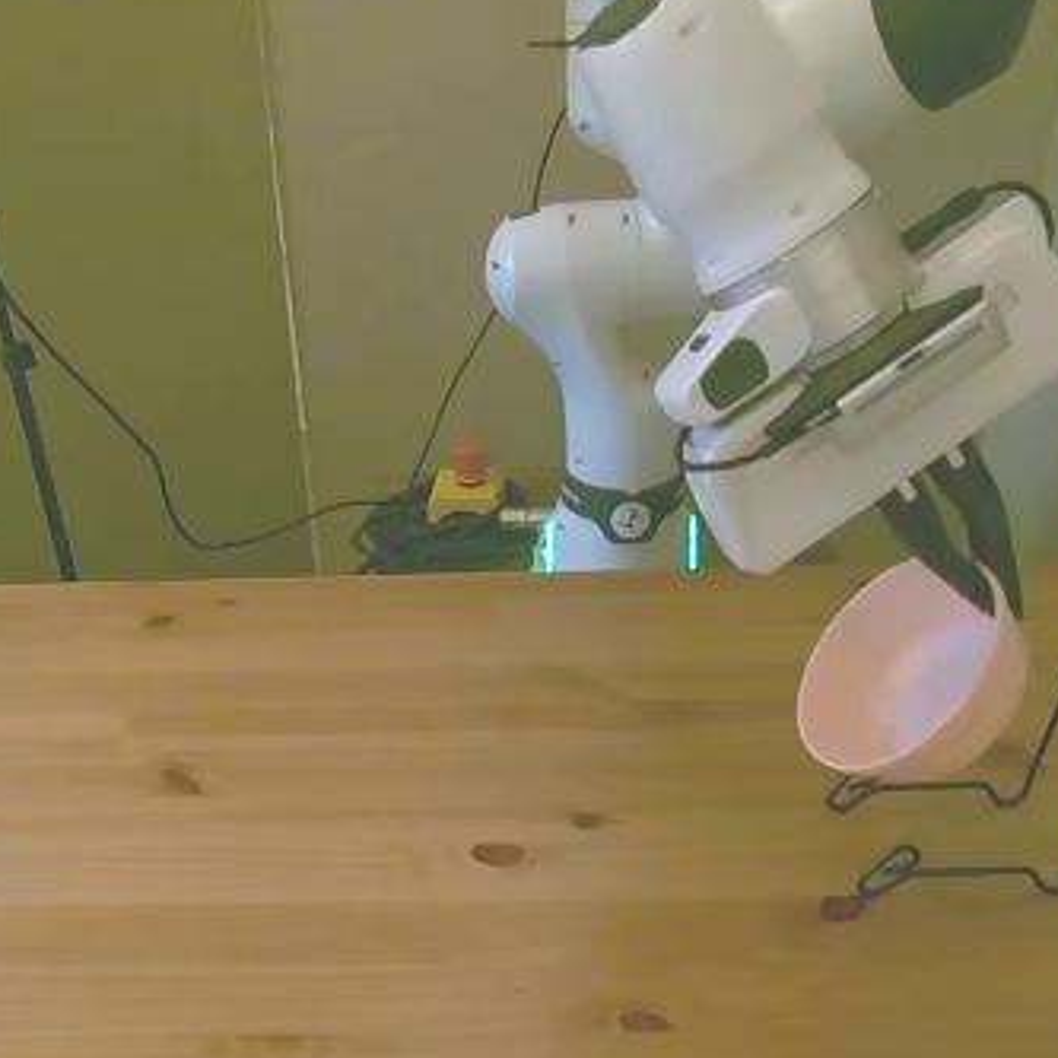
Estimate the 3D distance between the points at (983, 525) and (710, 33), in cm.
26.2
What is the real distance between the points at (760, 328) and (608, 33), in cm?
14.0
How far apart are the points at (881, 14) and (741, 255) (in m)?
0.122
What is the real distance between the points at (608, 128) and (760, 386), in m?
0.132
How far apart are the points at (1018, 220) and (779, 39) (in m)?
0.138
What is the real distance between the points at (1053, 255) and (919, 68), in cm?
10.3
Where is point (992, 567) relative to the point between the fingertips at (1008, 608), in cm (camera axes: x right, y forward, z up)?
-1.6, -1.7, 1.9
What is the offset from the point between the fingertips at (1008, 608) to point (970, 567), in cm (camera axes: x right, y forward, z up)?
-2.7, -1.8, 1.9
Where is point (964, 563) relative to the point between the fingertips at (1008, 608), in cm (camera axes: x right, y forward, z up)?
-3.0, -1.9, 2.1
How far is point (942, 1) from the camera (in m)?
0.536
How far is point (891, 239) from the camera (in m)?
0.550
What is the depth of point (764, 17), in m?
0.527
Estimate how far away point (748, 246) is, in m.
0.546
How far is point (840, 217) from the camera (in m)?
0.544
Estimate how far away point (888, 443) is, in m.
0.589
